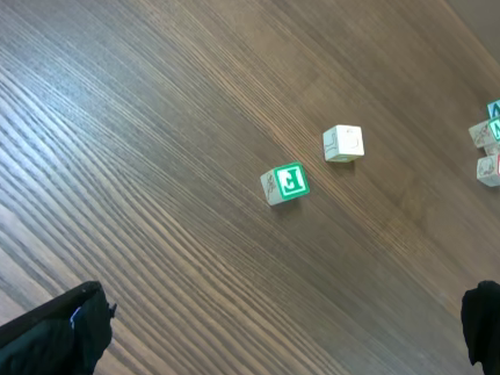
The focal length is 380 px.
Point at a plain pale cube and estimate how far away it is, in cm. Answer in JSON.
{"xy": [343, 136], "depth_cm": 37.3}
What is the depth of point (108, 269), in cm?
28.3
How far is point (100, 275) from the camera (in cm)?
28.0
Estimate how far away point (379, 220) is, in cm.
40.3
